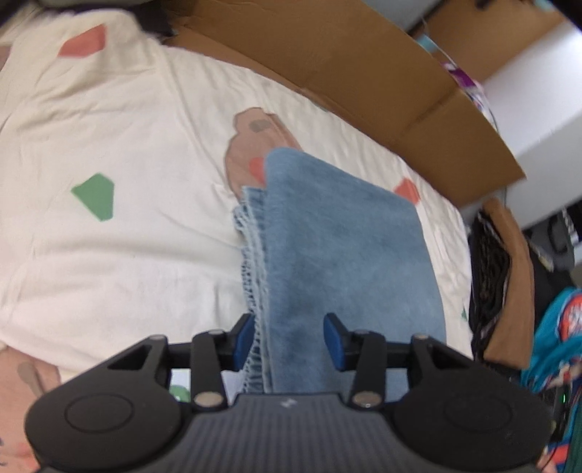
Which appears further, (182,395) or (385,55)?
(385,55)

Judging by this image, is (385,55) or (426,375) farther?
(385,55)

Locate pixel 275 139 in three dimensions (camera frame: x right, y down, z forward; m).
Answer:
(-0.018, -0.158, 0.339)

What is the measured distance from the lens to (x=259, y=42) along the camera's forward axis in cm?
40.0

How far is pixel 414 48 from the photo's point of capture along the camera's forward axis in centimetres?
32.4

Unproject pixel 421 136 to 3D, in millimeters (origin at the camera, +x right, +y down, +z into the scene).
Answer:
(262, -239, 449)

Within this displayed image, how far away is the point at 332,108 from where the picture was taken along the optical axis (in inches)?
18.69

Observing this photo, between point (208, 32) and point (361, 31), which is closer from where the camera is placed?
point (361, 31)

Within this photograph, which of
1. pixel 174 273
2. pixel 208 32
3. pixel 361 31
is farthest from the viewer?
pixel 208 32

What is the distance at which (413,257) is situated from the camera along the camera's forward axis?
0.302 meters

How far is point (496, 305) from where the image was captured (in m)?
0.386

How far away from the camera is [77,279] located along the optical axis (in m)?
0.176

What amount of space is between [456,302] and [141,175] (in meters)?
0.511

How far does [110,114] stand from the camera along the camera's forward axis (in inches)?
9.08

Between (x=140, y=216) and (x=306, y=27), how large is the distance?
435 mm

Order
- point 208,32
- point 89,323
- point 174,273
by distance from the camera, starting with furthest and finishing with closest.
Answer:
1. point 208,32
2. point 174,273
3. point 89,323

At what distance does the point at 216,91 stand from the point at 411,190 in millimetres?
374

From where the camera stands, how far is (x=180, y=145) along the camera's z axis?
0.266 m

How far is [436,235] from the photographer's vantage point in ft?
1.494

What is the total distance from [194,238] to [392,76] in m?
0.439

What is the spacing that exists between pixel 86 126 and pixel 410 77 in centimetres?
50.4

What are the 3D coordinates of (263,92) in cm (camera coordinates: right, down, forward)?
(-3.8, -25.3, 35.7)

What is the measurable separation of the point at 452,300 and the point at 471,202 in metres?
0.267
